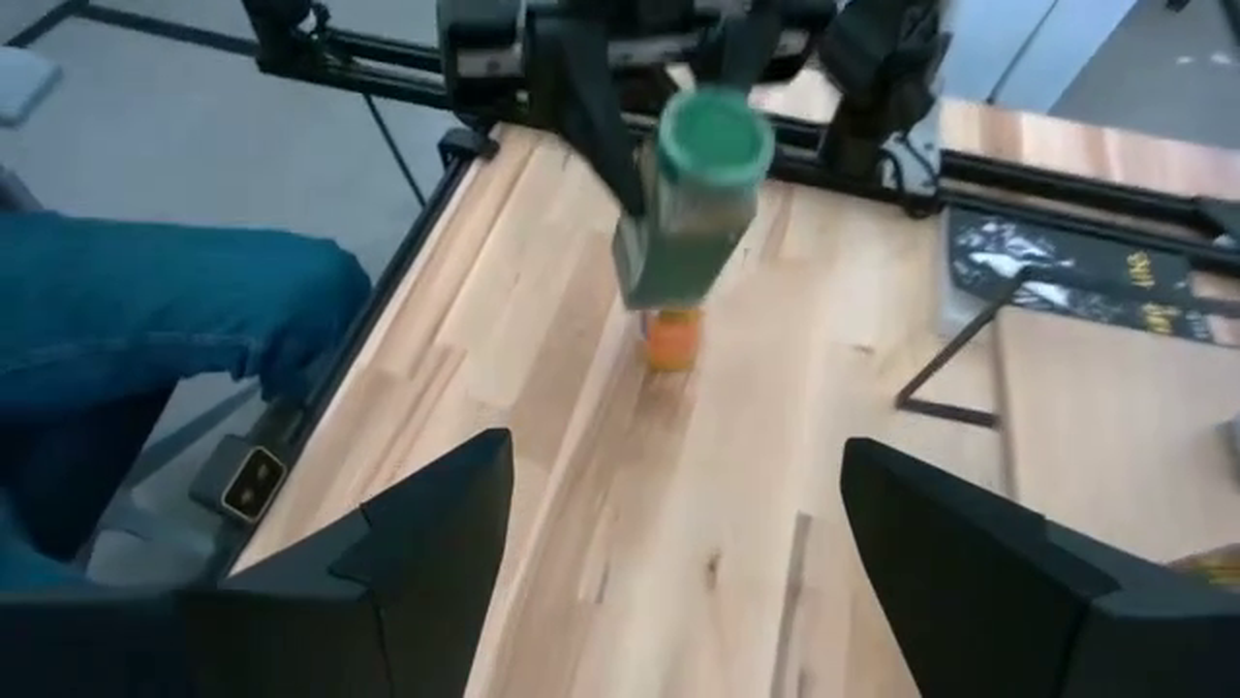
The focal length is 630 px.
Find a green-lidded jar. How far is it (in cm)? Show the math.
Location: (704, 163)
Edge pixels: (645, 187), (751, 220)
Size in pixels = √((751 − 645)² + (220 − 187)²) = 111 px
True size ≈ 4.3 cm
Distance from the camera = focal length × true size ÷ size in pixels = 630 × 4.3 ÷ 111 = 24.4 cm
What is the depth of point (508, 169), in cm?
62.9
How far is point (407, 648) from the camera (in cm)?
6.7
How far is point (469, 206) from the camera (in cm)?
60.3
